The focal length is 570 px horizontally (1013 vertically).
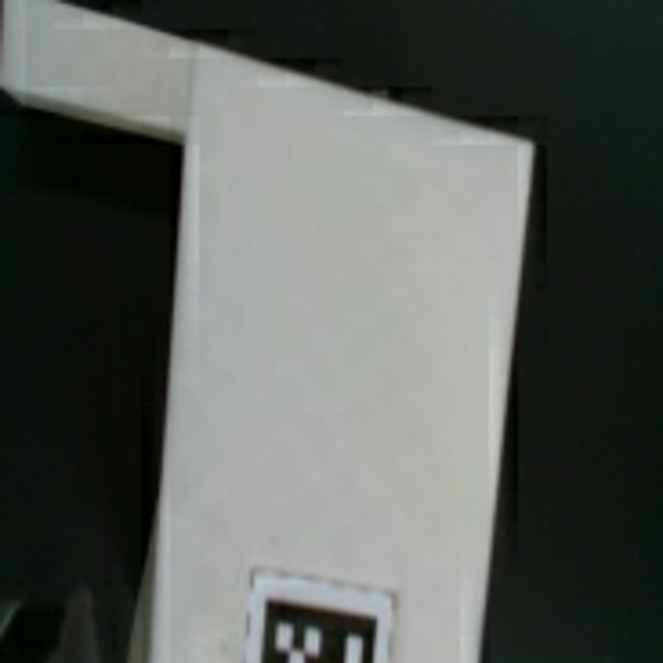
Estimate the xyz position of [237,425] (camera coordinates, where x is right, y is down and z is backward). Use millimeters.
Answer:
(-16, 9, -96)

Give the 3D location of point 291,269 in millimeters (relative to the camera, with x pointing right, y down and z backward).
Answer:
(-7, -6, -96)

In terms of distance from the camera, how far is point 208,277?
0.308 feet

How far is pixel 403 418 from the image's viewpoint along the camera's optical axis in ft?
0.324

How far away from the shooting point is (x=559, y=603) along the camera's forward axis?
31.1 cm

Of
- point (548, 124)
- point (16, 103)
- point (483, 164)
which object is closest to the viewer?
point (483, 164)

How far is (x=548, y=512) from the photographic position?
30.7cm

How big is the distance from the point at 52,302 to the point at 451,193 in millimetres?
204

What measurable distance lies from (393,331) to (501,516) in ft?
0.738

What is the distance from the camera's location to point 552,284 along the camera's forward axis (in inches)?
11.88

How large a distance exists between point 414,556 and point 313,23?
19.7 cm

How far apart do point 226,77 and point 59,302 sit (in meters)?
0.183

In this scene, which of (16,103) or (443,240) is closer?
(443,240)

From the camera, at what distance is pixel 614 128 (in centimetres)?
30.6

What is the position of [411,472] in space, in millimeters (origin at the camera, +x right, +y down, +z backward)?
(14, 14, -99)

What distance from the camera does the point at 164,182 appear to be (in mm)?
254

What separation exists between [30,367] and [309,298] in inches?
7.59

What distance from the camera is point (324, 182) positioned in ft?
0.315

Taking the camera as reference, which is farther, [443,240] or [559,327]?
[559,327]

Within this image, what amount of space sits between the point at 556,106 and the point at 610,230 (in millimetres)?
50

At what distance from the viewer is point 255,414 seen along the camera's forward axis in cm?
9.6

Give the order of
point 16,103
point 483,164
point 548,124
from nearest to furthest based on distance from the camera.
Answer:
point 483,164, point 16,103, point 548,124

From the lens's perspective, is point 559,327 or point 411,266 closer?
point 411,266
